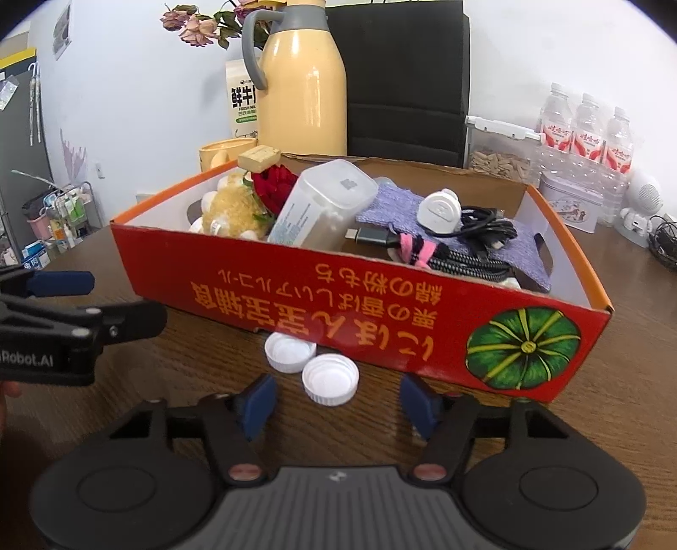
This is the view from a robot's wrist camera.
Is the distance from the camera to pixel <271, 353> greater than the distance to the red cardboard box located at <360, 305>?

Yes

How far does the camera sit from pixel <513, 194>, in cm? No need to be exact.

28 cm

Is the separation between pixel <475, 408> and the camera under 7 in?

Yes

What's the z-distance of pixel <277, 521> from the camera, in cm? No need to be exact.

4 cm

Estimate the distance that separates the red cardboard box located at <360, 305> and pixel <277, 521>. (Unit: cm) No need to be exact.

12 cm

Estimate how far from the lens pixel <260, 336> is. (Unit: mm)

200 mm

